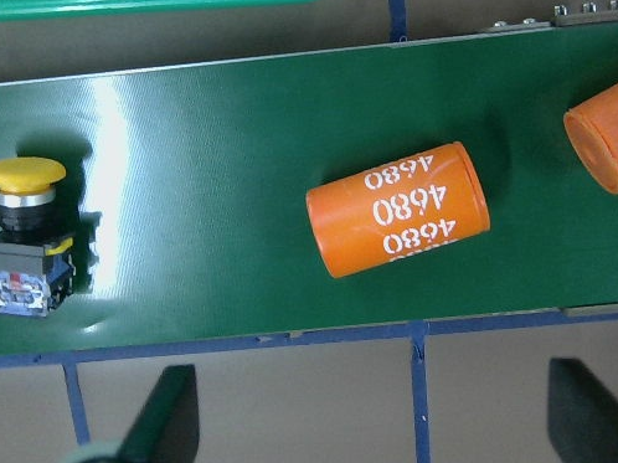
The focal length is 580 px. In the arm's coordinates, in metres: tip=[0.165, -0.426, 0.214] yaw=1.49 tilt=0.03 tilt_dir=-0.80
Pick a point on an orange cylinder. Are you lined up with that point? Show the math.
Orange cylinder: pixel (416, 204)
Spot straight below the gripper: (357, 257)
Error right in the image ≈ 0.027 m
Error up in the image ≈ 0.026 m
Image right, in the arm's axes = (cos(yaw), sin(yaw)) = (cos(1.49), sin(1.49)) = (0.081, 0.997)
Image up, in the arm's axes = (-sin(yaw), cos(yaw)) = (-0.997, 0.081)
Move = error right × image right + error up × image up = 0.027 × (0.081, 0.997) + 0.026 × (-0.997, 0.081) = (-0.024, 0.029) m
Goal = tip + move = (0.165, -0.426) + (-0.024, 0.029) = (0.141, -0.397) m
Distance to move = √((-0.024)² + 0.029²) = 0.038 m
Lined up (within 0.02 m)? 0.038 ≥ 0.02, so no
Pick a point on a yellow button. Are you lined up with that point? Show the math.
Yellow button: pixel (16, 175)
Spot straight below the gripper: (357, 257)
Error right in the image ≈ -0.169 m
Error up in the image ≈ 0.040 m
Image right, in the arm's axes = (cos(yaw), sin(yaw)) = (cos(1.49), sin(1.49)) = (0.081, 0.997)
Image up, in the arm's axes = (-sin(yaw), cos(yaw)) = (-0.997, 0.081)
Move = error right × image right + error up × image up = -0.169 × (0.081, 0.997) + 0.040 × (-0.997, 0.081) = (-0.054, -0.165) m
Goal = tip + move = (0.165, -0.426) + (-0.054, -0.165) = (0.111, -0.591) m
Distance to move = √((-0.054)² + (-0.165)²) = 0.174 m
Lined up (within 0.02 m)? 0.174 ≥ 0.02, so no
